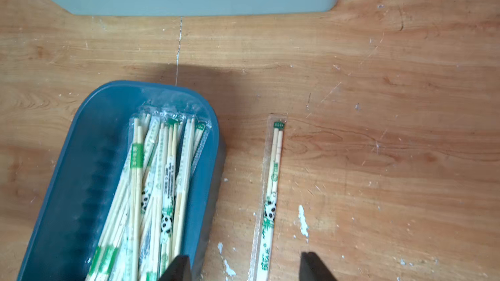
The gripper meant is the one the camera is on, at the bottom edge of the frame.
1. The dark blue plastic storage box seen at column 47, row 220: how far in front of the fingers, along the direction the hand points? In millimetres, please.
103 mm.
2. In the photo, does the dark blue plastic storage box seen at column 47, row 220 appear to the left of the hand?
Yes.
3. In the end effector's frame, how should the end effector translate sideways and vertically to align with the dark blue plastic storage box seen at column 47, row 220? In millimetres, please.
201 mm left and 82 mm down.
